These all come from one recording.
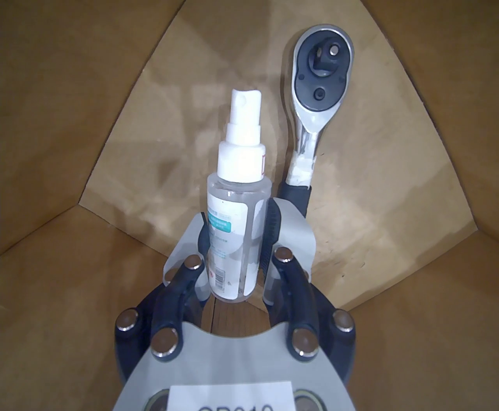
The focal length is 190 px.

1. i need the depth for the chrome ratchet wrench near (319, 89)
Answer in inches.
4.0 inches
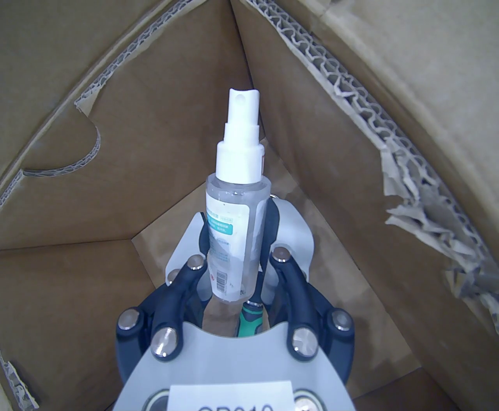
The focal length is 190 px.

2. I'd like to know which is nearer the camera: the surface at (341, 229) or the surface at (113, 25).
The surface at (113, 25)
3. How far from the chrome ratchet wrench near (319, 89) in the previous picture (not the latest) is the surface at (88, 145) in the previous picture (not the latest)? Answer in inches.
5.4 inches
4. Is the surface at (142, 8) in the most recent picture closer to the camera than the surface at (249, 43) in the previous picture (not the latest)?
Yes
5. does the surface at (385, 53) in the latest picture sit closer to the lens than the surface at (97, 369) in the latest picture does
Yes
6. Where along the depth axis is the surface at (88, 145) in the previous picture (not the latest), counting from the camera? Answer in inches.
4.3 inches
